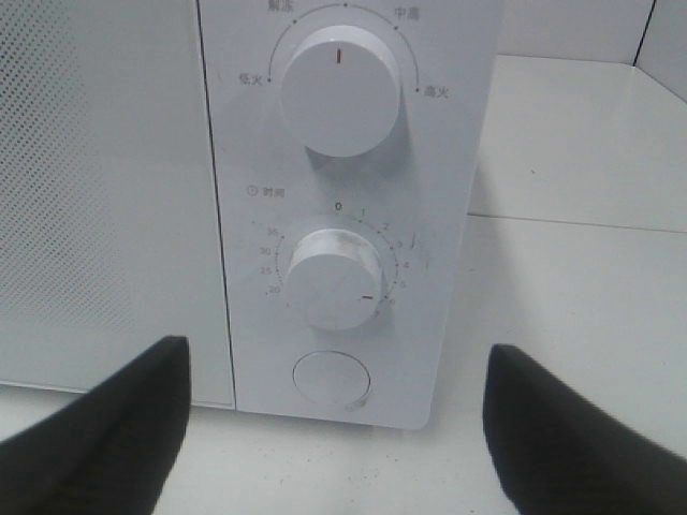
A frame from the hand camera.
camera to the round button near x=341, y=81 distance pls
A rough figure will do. The depth is 16 cm.
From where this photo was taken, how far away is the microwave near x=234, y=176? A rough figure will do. Somewhere near 19 cm.
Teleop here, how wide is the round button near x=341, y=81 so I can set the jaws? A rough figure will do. Looks like 3 cm.
